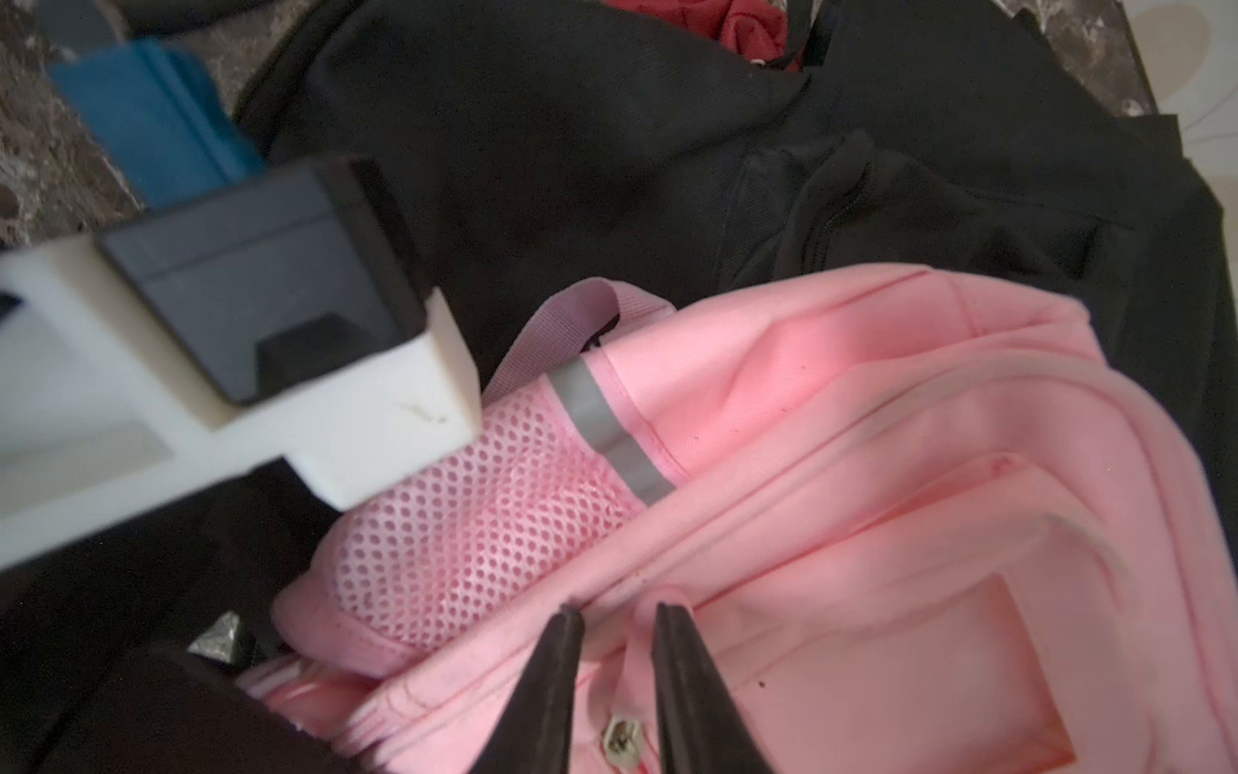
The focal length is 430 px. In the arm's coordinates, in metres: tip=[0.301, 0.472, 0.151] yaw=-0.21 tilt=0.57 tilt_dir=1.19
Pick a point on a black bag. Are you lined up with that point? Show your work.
Black bag: pixel (604, 167)
Where the gripper would land: (617, 625)
Gap right in the picture ~ 0.000 m
Gap up in the picture ~ 0.132 m
Picture right, in the arm's axes = (cos(yaw), sin(yaw)) = (cos(-0.21), sin(-0.21)) = (0.978, -0.208)
Picture up, in the arm's axes = (-sin(yaw), cos(yaw)) = (0.208, 0.978)
Move = gap right * picture right + gap up * picture up = 0.000 * (0.978, -0.208) + 0.132 * (0.208, 0.978) = (0.027, 0.129) m
Target = tip + move = (0.301, 0.472) + (0.027, 0.129) = (0.328, 0.601) m
Length of the move = sqrt(0.027**2 + 0.129**2) = 0.132 m
Lined up (within 0.02 m)? 0.132 >= 0.02, so no
